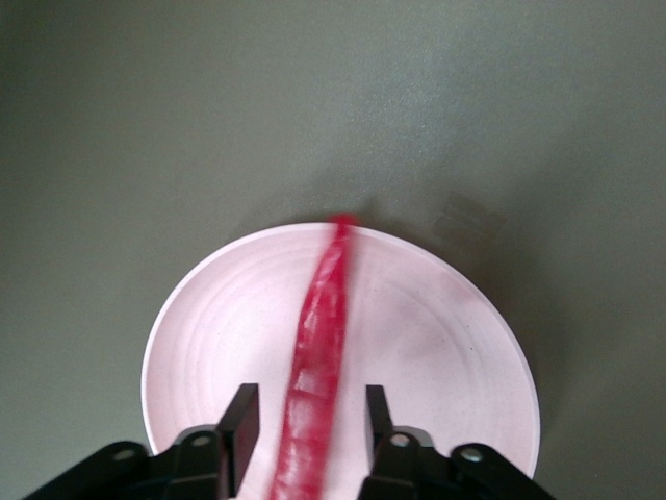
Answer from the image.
Which direction along each gripper axis, and how far, to get the fingertips on the red chili pepper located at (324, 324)? 0.2 inches right / 0.9 inches up / 1.6 inches forward
What left-right shift would put the TCP in line with the pink plate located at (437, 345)? 2.4 inches right
In image space from the wrist cam, does the gripper go up or down toward the pink plate? up
How much more forward travel do the fingers need to be level with the pink plate? 1.5 inches
